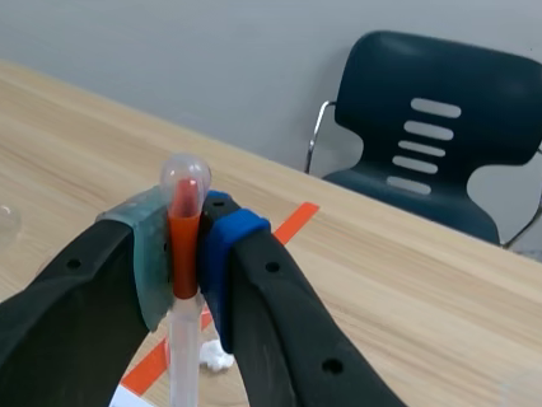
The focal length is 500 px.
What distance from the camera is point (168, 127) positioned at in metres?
0.71

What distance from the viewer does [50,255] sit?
1.500 ft

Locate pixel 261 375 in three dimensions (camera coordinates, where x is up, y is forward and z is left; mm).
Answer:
(-28, 82, 2)

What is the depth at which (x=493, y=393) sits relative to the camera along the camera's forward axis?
1.334 feet

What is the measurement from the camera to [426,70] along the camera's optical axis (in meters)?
1.08

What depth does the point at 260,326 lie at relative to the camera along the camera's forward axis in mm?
81

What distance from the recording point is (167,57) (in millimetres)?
1121

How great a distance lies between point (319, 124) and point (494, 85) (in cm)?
39.1

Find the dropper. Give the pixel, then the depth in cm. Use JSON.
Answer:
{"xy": [183, 406], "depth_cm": 12.8}

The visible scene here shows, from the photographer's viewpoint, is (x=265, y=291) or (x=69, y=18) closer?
(x=265, y=291)

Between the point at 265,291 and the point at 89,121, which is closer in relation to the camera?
the point at 265,291

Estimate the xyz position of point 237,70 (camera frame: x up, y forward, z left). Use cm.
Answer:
(31.0, 115.7, 8.0)

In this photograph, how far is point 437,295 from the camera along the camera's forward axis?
49.6 centimetres

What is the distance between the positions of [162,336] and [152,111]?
88.3cm

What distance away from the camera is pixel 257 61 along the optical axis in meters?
1.15

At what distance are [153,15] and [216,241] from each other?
1080 millimetres

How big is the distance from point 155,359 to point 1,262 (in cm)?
18.1
